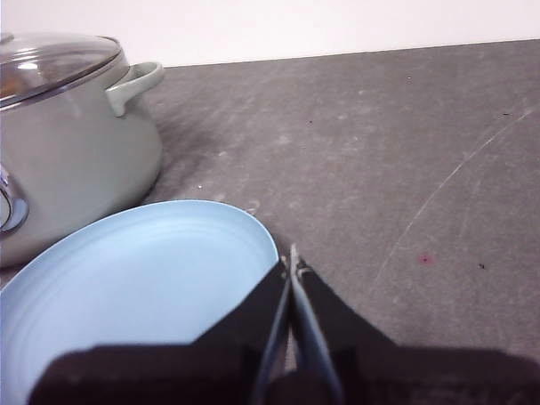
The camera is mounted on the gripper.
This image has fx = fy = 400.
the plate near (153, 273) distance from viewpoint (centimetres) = 30.8
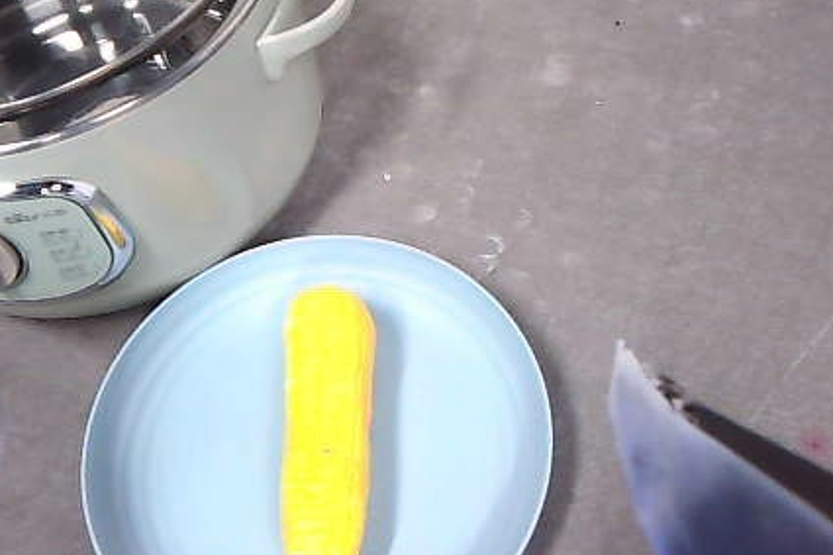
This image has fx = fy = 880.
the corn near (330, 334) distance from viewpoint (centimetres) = 38.2
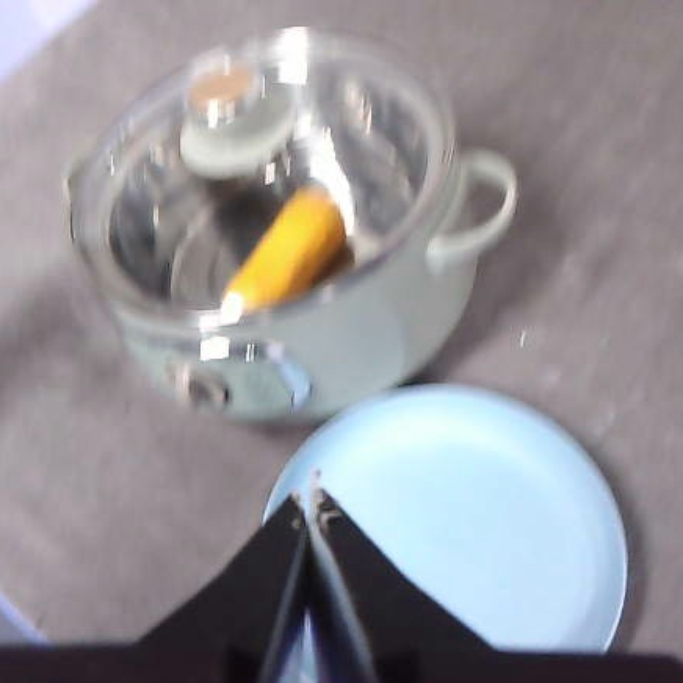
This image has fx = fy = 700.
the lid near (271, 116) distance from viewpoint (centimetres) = 39.0
